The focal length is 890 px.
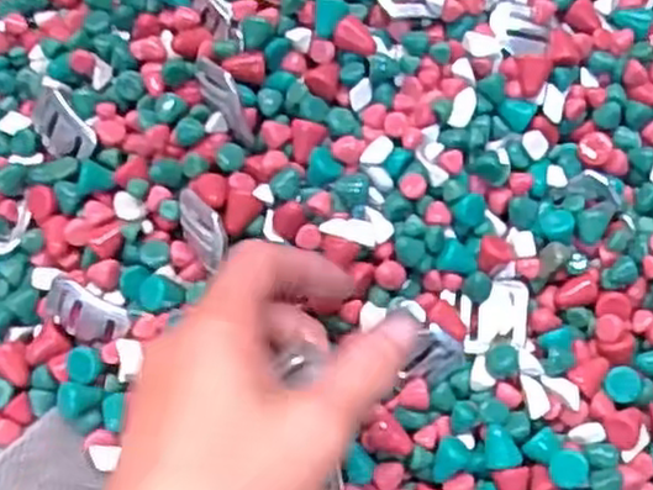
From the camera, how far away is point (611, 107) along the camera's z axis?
35.9 centimetres

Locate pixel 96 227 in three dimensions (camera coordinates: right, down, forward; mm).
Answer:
(-91, -7, 365)

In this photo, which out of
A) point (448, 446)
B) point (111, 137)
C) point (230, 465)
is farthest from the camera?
point (111, 137)

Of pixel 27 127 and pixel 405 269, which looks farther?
pixel 27 127

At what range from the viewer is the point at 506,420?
0.334 metres

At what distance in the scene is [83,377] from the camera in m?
0.355

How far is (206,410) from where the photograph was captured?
0.851ft

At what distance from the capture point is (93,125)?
372mm

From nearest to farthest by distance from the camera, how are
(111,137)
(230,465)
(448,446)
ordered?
(230,465)
(448,446)
(111,137)

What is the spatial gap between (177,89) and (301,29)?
57mm

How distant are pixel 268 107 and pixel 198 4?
0.184 feet

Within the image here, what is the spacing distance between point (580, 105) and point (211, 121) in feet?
0.496

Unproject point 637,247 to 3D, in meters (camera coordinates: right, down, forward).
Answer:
(0.126, 0.001, 0.352)

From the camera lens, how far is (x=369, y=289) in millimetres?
350

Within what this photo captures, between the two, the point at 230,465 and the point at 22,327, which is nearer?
the point at 230,465

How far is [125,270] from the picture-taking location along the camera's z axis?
1.187ft

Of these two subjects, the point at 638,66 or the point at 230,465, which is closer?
the point at 230,465

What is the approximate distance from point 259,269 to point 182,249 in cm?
6.9

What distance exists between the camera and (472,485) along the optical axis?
0.333 meters

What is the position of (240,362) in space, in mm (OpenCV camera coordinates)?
(-25, 35, 271)

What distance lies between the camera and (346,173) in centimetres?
35.4

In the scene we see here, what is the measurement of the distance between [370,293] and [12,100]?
0.180m
